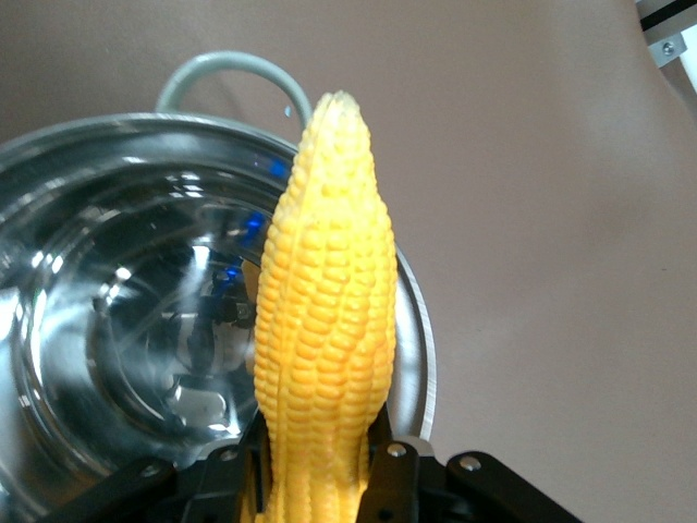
What distance separates the spot at x=199, y=292 from the camera?
About 26.6cm
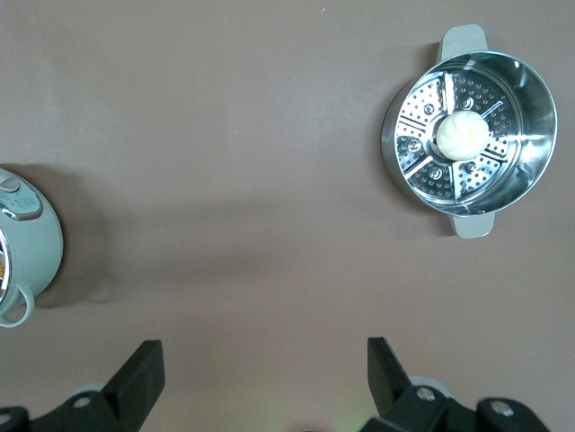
What distance separates the spot at x=300, y=200 from the camera?
About 59.8cm
